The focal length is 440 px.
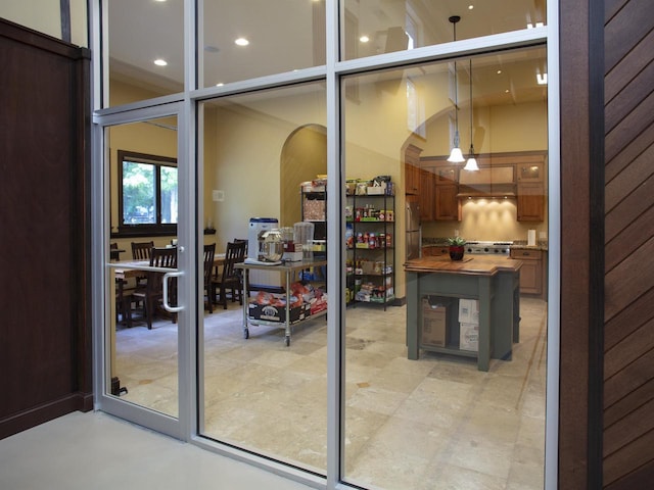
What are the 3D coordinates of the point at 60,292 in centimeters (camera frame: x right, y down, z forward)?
(-182, 32, 300)

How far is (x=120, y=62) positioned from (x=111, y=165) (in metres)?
0.89

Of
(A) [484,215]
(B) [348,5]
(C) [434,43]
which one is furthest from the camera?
(A) [484,215]

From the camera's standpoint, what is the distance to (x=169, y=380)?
3.52 metres

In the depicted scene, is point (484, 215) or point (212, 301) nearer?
point (212, 301)

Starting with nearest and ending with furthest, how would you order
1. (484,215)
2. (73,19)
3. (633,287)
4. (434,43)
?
(633,287)
(434,43)
(73,19)
(484,215)

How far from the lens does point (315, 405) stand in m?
3.19

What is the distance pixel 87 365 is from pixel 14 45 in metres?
2.12

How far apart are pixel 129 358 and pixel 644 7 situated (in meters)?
4.20

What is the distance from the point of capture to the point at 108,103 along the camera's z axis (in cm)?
312

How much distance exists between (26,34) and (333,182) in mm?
2205

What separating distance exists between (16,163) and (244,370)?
2263mm

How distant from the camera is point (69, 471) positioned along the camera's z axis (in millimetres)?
2350

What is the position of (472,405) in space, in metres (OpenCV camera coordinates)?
(1.04, 1.15, 3.14)

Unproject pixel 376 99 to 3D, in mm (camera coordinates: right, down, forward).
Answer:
(449, -1320, 3984)

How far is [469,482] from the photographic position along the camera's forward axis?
7.43ft

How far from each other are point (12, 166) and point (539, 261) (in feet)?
10.2

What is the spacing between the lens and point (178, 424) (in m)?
2.71

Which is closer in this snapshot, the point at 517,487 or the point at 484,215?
the point at 517,487

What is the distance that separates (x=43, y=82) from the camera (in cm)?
285

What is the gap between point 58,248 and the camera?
2.98 meters

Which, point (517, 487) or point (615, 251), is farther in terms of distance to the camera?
point (517, 487)

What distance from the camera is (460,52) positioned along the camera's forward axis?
6.23 ft
